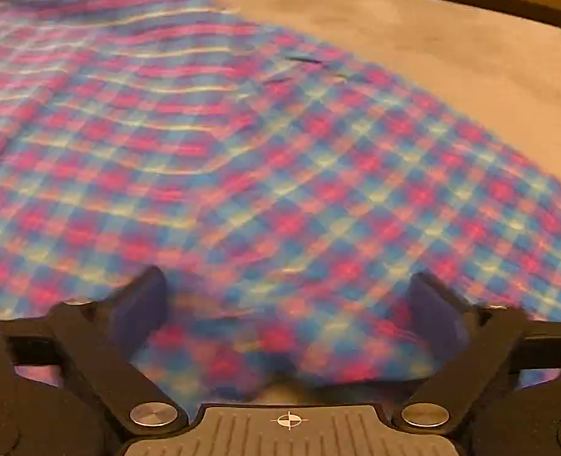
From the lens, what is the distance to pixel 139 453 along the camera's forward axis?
5.7 centimetres

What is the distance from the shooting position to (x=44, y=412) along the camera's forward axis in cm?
5.9

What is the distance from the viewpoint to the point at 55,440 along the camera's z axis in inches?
2.15

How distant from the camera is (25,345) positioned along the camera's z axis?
83 mm

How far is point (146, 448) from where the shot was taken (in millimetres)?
58

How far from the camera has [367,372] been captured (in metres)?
0.14

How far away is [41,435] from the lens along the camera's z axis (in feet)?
0.18

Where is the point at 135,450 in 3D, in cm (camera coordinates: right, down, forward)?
(-2.0, 3.2, 5.7)

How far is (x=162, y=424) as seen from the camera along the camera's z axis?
0.06m

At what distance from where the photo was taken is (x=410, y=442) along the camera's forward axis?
59 millimetres

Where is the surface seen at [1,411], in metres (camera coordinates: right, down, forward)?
(-0.043, 0.029, 0.058)
